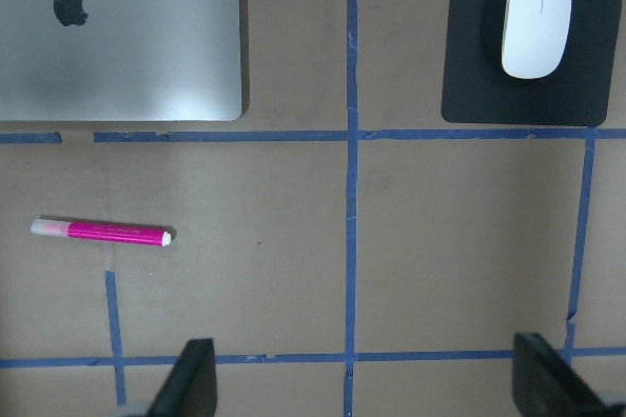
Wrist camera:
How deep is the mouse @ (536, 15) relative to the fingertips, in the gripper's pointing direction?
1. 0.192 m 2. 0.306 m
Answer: 2. 0.306 m
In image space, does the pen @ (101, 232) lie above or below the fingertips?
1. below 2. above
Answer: 2. above
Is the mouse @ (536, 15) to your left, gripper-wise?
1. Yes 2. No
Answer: 2. No
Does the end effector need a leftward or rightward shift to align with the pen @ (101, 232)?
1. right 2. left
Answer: 2. left
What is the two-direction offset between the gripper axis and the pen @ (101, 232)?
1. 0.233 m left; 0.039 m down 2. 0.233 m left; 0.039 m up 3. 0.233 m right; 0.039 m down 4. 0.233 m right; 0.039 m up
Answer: 1. 0.233 m left; 0.039 m down
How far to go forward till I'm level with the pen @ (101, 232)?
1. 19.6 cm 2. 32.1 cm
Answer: 2. 32.1 cm
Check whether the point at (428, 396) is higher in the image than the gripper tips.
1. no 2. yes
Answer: 1. no
